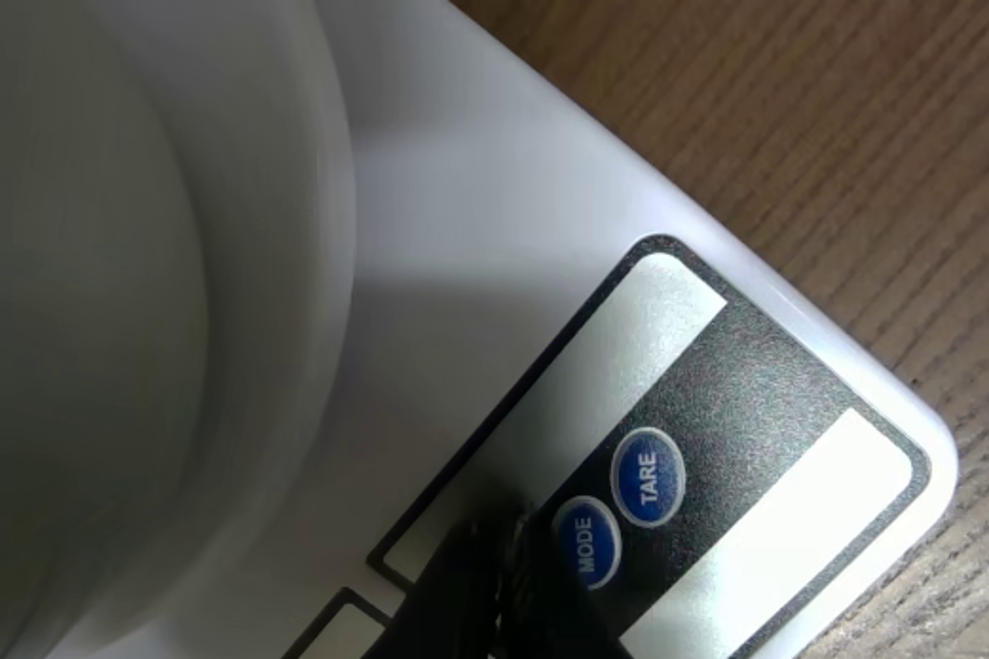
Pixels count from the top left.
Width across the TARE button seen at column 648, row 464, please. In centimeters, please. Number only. 1.1
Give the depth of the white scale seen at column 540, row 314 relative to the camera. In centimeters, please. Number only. 8.9
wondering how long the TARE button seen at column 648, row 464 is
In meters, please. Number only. 0.015
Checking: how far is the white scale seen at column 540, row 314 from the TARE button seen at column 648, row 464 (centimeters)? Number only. 2.7
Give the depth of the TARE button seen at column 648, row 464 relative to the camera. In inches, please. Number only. 3.6
